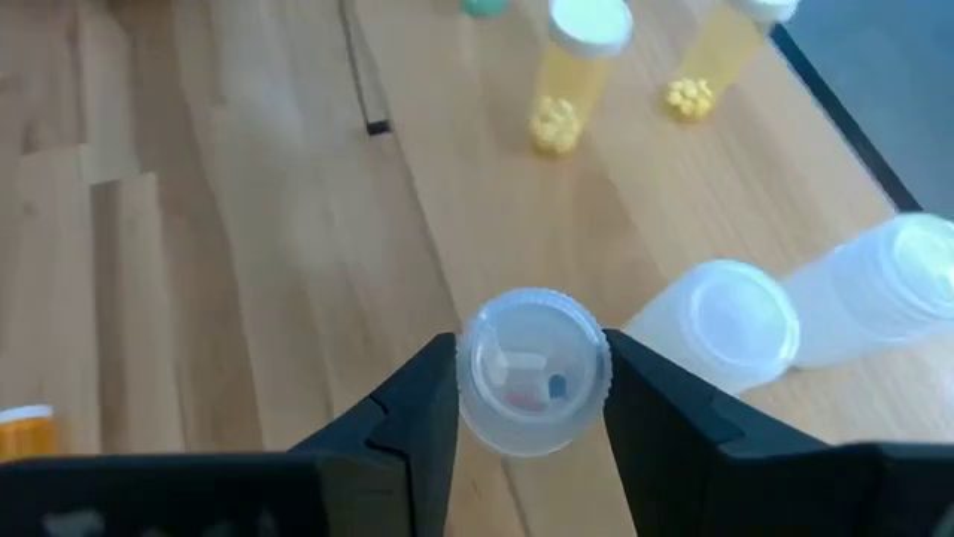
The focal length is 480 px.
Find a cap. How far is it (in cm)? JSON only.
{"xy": [534, 370], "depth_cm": 10.0}
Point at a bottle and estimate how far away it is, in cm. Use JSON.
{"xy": [591, 23], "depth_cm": 15.2}
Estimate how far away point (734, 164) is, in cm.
21.1
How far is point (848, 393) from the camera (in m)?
0.175
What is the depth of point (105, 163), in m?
0.349
